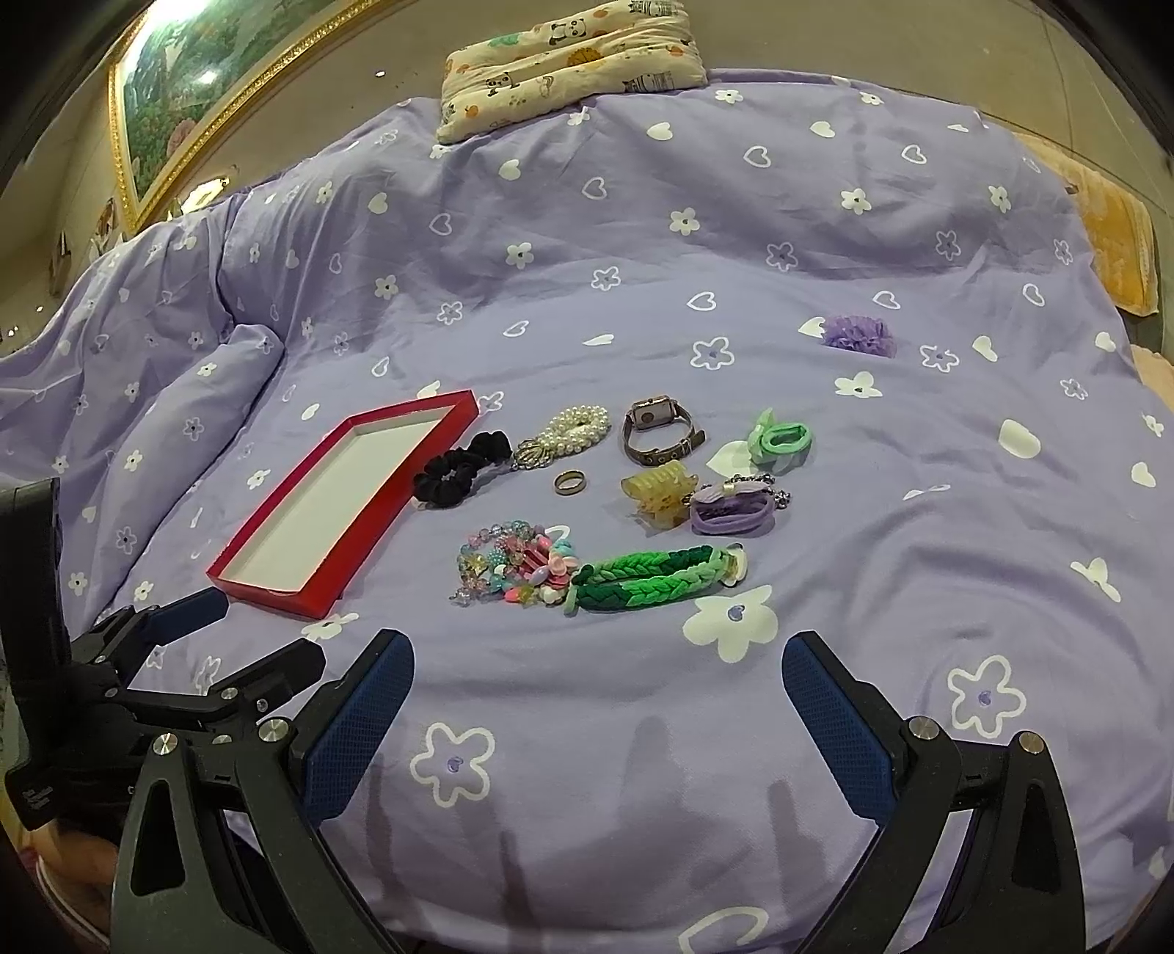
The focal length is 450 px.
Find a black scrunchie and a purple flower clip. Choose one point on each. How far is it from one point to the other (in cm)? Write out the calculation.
Black scrunchie: pixel (459, 466), depth ~ 35.4 cm
Purple flower clip: pixel (858, 337), depth ~ 34.9 cm
Difference across the image ~ 37.5 cm
Depth difference = 35.4 - 34.9 = 0.5 cm
Straight-line distance = sqrt(difference across the image**2 + depth difference**2) = sqrt(37.5**2 + 0.5**2) = 37.5 cm
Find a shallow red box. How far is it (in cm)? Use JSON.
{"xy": [322, 599], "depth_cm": 27.4}
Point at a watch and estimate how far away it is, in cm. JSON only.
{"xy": [656, 430], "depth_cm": 35.5}
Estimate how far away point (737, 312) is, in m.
0.478
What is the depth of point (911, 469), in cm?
25.3
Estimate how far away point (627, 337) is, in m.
0.487
